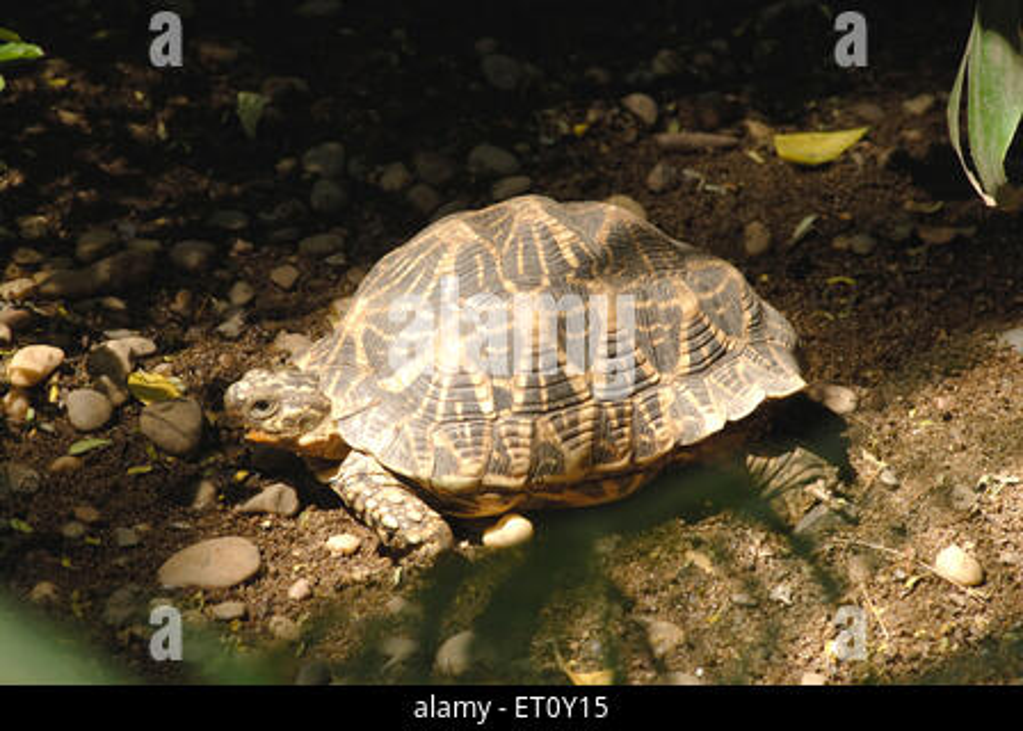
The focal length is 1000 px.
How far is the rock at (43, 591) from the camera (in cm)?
313.7
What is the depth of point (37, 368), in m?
3.803
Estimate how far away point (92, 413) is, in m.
3.750
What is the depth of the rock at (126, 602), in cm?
315.0
